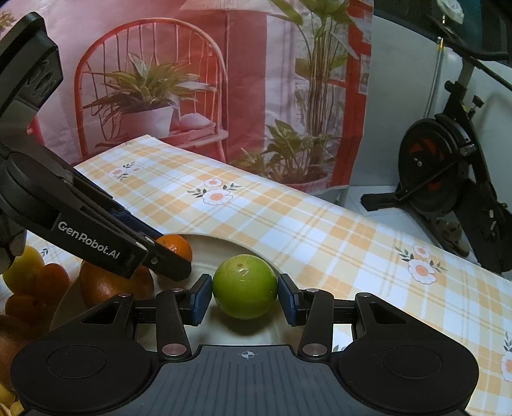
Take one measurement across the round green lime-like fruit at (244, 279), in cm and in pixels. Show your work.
Real size ≈ 3.9 cm
Edges: (244, 254), (244, 319)
Apparent size = 319 - 254 = 65 px
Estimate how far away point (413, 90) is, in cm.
91.0
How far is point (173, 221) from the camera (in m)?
0.27
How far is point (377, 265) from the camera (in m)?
0.21
